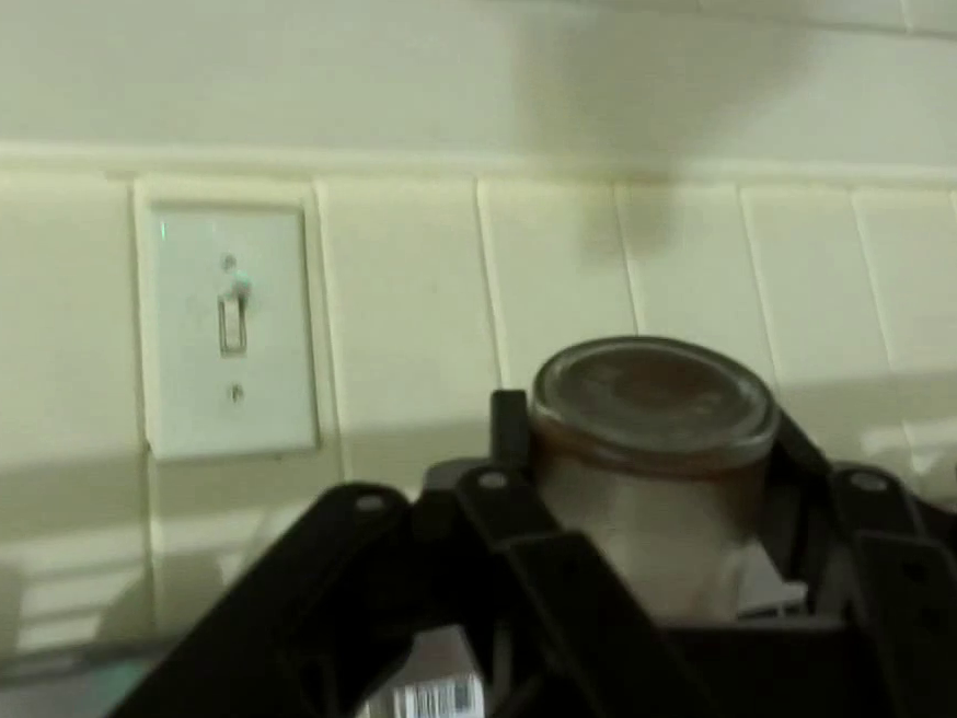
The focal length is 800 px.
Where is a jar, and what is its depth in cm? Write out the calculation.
Pixel: (653, 413)
Endpoints: (537, 451), (760, 502)
Span in the image = sqrt((760 - 537)^2 + (502 - 451)^2) = 229 px
True span: about 4.1 cm
Depth = focal length * true span / span in the image = 800 * 4.1 / 229 = 14.3 cm
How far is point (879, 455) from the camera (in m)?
0.483
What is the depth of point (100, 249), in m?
0.368
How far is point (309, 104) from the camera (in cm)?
39.8
